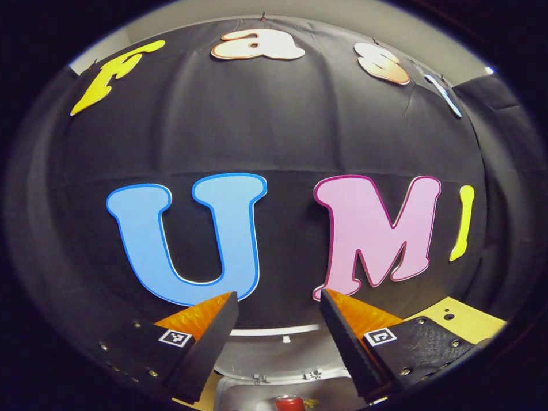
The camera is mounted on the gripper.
**Question:** For the point at (310,83) and the point at (377,336), which is farther from the camera?
**Answer:** the point at (310,83)

**Question:** Any idea how far the point at (377,336) is from the point at (197,148), in inches? No need to be exact.
**Answer:** 14 inches

**Question:** closer to camera: the point at (406,259) or the point at (197,148)?
**Answer:** the point at (197,148)

**Question:** From the point at (182,177), how far is the point at (406,259), in inches? No need to be exact.
**Answer:** 22 inches

**Question:** What's the depth of the point at (331,296) in this frame, in inches? No need to be exact.
**Answer:** 5 inches

**Question:** how far away is the point at (182,177) from the camera in this shot
Answer in inches. No need to be exact.
**Answer:** 12 inches

**Question:** Give the depth of the point at (237,214) relative to the camera. Answer in inches. No need to be exact.
**Answer:** 12 inches

